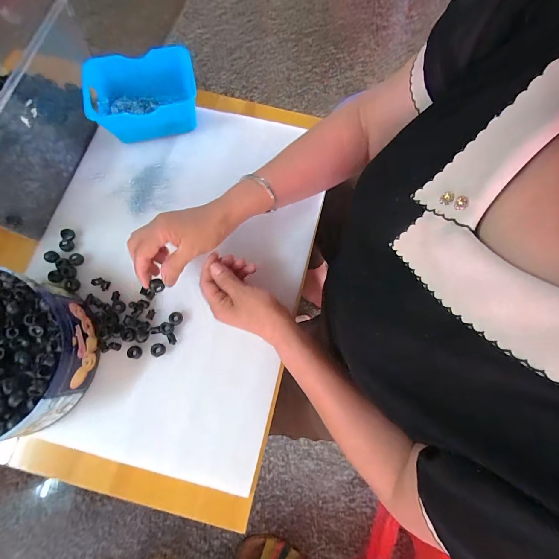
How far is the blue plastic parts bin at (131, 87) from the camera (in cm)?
43.6
